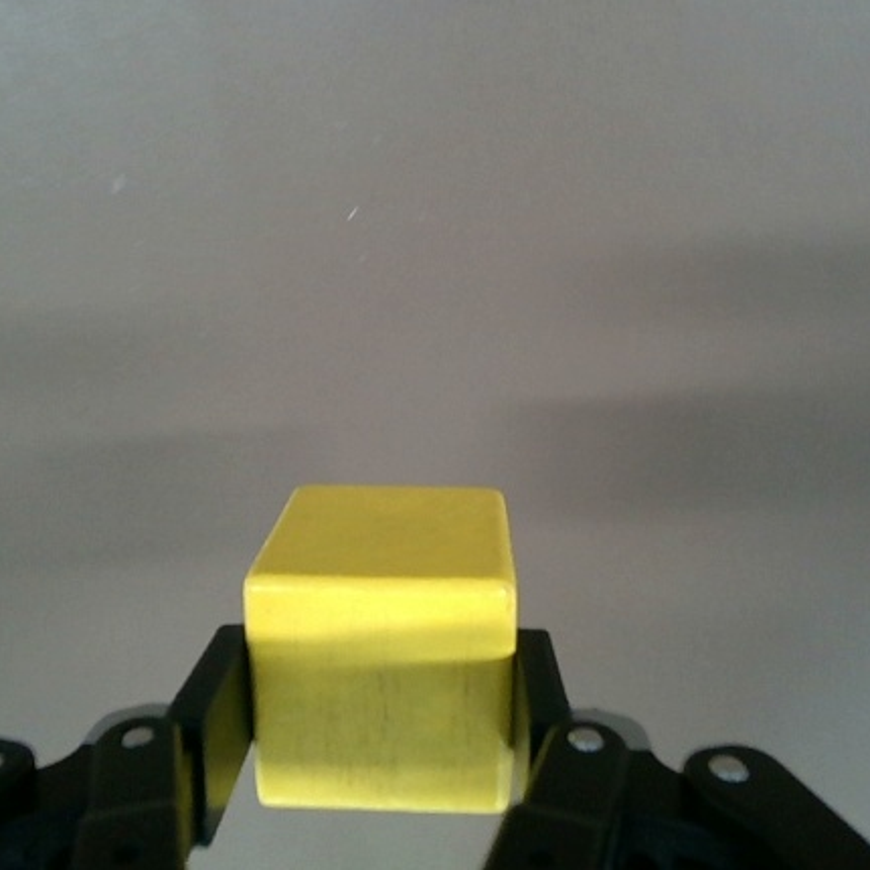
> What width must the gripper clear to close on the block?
The block measures 4.9 centimetres across.
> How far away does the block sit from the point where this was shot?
The depth at the block is 14.0 centimetres.
